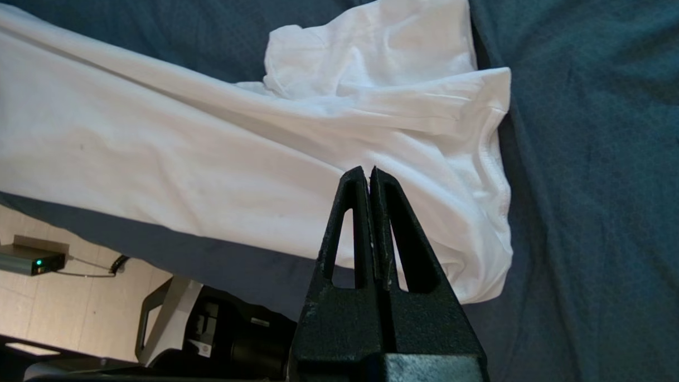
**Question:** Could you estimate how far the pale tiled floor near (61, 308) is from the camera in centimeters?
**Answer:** 132.6 centimetres

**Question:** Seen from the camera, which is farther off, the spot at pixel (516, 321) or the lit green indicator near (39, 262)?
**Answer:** the lit green indicator near (39, 262)

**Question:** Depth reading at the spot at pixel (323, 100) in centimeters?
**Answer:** 37.1 centimetres

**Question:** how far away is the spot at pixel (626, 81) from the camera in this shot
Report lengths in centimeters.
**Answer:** 34.7 centimetres

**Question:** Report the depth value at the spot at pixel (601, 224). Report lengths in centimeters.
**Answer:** 33.3 centimetres

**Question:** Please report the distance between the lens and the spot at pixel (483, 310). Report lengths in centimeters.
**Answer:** 35.5 centimetres

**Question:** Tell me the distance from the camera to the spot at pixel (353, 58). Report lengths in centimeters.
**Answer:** 38.2 centimetres

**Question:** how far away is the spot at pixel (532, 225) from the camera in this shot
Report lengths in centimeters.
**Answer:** 34.5 centimetres

